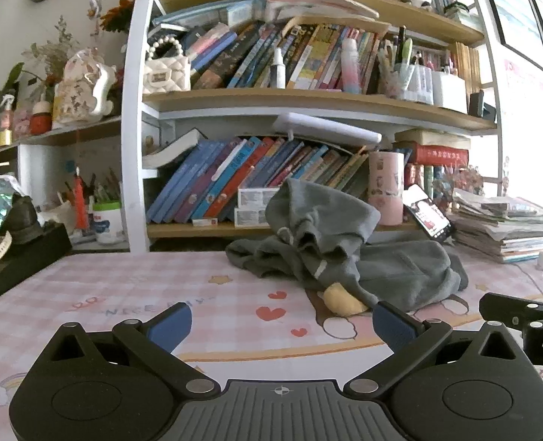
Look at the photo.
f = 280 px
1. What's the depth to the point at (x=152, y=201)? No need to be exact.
0.63 m
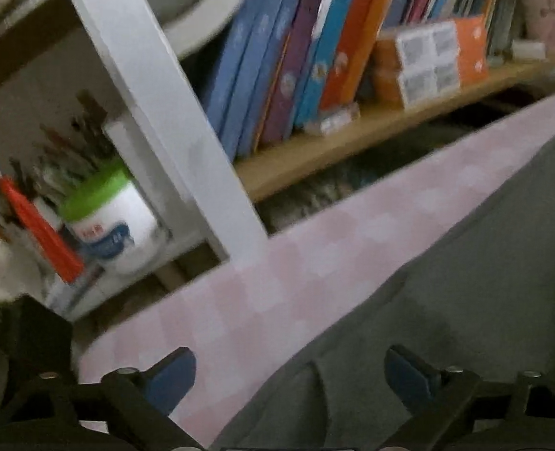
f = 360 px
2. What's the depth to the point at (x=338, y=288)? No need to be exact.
0.24 m
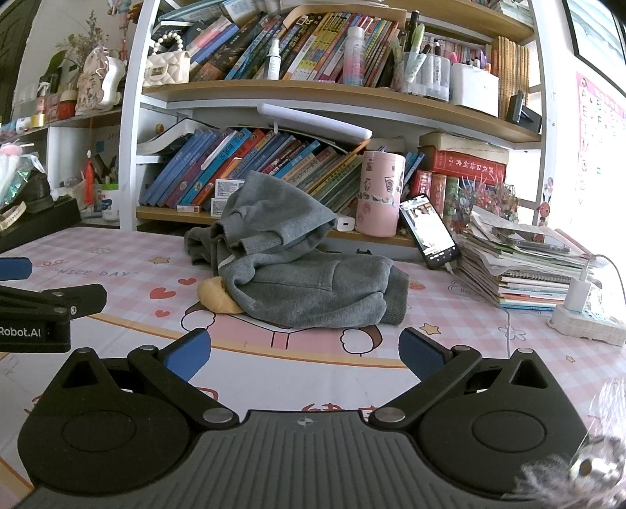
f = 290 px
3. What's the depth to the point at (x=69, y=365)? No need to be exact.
0.06 m
